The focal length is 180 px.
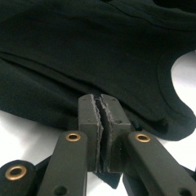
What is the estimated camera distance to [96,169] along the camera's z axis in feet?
0.28

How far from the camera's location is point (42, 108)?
150mm

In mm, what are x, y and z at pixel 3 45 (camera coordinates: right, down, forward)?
(-103, -58, 184)

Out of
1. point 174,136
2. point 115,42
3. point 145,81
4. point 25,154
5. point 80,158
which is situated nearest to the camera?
point 80,158

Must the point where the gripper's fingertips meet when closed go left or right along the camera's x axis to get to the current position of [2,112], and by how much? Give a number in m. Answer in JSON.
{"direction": "left", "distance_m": 0.084}

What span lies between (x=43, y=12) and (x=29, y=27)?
0.04 m

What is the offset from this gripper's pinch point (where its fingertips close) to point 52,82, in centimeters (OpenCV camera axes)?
(-4.4, -2.3, 5.9)

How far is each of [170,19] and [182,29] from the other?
0.03 m

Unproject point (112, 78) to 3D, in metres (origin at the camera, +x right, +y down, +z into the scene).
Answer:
(0.014, -0.020, 0.184)

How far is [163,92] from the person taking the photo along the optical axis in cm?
18.2

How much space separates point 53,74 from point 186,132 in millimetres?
134

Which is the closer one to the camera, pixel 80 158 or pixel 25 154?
pixel 80 158

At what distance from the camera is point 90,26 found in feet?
0.77

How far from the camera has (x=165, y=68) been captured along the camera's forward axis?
0.20 metres

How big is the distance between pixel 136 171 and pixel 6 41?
19.3 cm

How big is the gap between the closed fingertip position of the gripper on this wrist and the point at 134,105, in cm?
6.4

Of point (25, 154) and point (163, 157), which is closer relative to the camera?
point (163, 157)

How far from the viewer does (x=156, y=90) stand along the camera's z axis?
184mm

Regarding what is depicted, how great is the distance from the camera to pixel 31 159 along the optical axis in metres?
0.13

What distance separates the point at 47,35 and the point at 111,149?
0.584 feet

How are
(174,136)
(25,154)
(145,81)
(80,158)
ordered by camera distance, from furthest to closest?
(145,81), (174,136), (25,154), (80,158)

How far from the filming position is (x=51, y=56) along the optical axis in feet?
0.62

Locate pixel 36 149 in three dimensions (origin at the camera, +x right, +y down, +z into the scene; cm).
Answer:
(-5.0, 4.2, 13.9)

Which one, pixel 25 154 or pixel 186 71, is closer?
pixel 25 154

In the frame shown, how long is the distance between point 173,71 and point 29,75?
0.17 metres

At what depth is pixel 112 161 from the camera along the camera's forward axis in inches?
3.25

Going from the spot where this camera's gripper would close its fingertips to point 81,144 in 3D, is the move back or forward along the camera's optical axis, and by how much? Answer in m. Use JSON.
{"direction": "back", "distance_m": 0.045}
